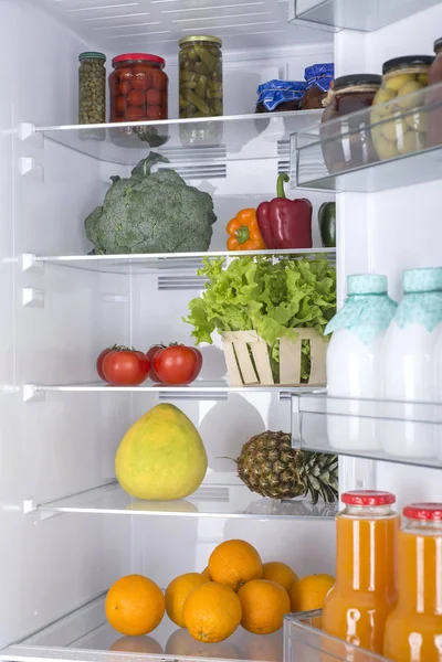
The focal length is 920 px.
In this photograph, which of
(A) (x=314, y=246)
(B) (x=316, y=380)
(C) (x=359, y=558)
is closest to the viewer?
(C) (x=359, y=558)

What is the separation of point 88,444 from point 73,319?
0.34 metres

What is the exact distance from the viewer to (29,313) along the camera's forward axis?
2.12 meters

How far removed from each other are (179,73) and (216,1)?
0.19 meters

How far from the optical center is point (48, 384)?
7.26ft

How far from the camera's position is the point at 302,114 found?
2.03 m

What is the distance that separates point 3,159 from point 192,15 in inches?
23.4

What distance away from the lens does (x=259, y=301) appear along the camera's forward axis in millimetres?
2010

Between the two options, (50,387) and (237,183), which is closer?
(50,387)

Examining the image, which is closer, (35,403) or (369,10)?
(369,10)

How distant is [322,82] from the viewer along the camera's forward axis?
6.92ft

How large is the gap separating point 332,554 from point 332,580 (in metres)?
0.36

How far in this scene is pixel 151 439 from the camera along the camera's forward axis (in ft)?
7.20

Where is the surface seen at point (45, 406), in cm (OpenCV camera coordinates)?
(-42, 18, 220)

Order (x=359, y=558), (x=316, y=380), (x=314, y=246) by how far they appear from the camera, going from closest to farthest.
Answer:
(x=359, y=558) → (x=316, y=380) → (x=314, y=246)

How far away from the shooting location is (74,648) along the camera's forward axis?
2.03m

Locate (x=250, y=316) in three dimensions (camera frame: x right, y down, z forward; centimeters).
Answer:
(6, -3, 201)

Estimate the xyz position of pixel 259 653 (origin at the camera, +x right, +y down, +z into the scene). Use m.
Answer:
(0.08, 0.70, 1.97)

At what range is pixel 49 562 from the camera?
2.19m

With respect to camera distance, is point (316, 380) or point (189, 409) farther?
point (189, 409)

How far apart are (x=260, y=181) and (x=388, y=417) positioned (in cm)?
135

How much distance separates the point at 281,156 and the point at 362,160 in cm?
119

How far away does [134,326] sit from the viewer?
261 cm
